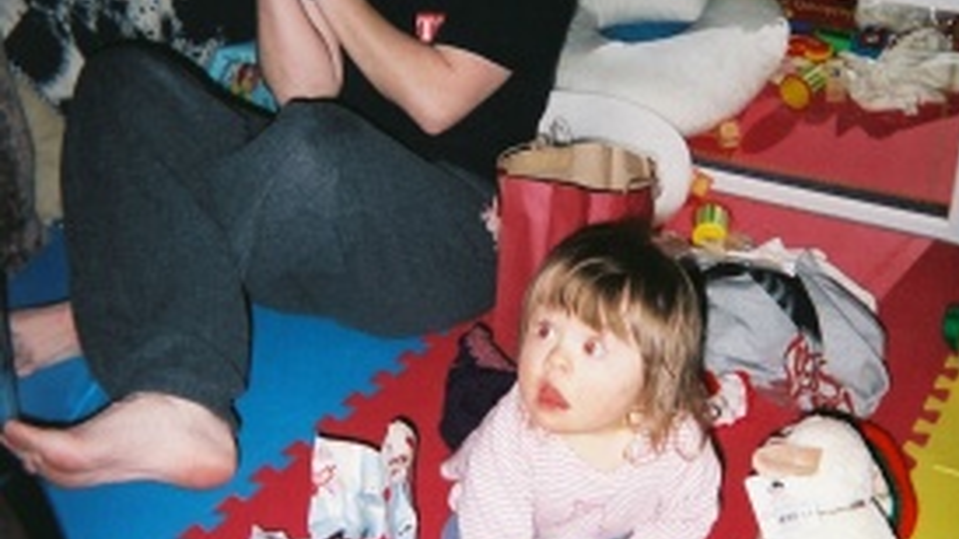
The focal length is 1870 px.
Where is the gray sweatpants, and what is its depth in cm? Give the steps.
Pixel: (246, 225)
Endpoints: (64, 208), (495, 257)
Apparent span = sqrt((495 - 64)**2 + (257 - 208)**2) = 434 px
Real span ~ 55.8 cm
Depth = focal length * real span / apparent span = 1870 * 55.8 / 434 = 240.4 cm
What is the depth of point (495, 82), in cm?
263.8
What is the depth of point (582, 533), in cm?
219.9
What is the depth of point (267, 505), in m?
2.363
